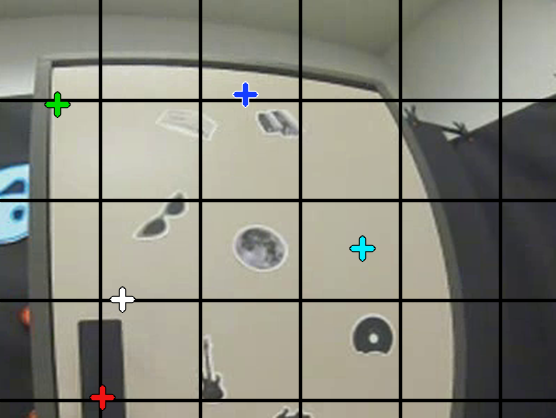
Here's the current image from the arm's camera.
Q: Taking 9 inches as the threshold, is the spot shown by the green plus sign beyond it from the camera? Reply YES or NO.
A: YES
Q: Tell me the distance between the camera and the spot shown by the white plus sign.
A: 12.5 inches
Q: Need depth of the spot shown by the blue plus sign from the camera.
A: 18.0 inches
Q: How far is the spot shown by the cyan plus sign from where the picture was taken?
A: 16.3 inches
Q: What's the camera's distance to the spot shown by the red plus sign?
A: 10.8 inches
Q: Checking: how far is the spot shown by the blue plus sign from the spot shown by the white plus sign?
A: 10.7 inches
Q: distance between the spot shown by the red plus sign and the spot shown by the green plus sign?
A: 12.0 inches
